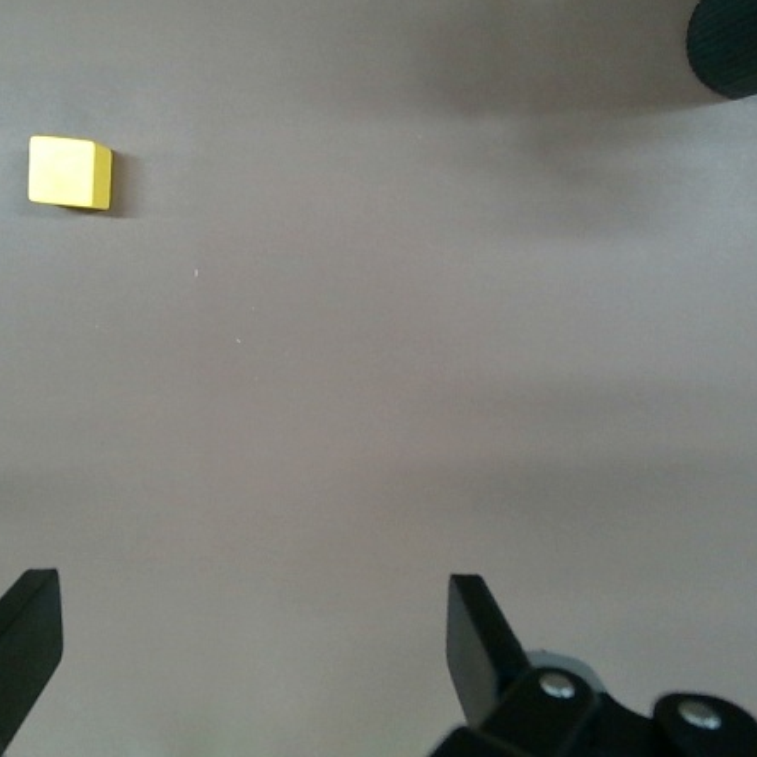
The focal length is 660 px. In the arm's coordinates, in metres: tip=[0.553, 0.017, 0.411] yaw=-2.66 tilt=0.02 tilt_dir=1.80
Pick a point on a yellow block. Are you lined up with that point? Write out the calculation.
Yellow block: pixel (67, 167)
Spot straight below the gripper: (289, 354)
Error right in the image ≈ -0.165 m
Error up in the image ≈ 0.152 m
Image right, in the arm's axes = (cos(yaw), sin(yaw)) = (cos(-2.66), sin(-2.66)) = (-0.886, -0.463)
Image up, in the arm's axes = (-sin(yaw), cos(yaw)) = (0.463, -0.886)
Move = error right * image right + error up * image up = -0.165 * (-0.886, -0.463) + 0.152 * (0.463, -0.886) = (0.217, -0.058) m
Goal = tip + move = (0.553, 0.017) + (0.217, -0.058) = (0.770, -0.041) m
Distance to move = sqrt(0.217^2 + (-0.058)^2) = 0.225 m
Lined up (within 0.02 m)? 0.225 >= 0.02, so no
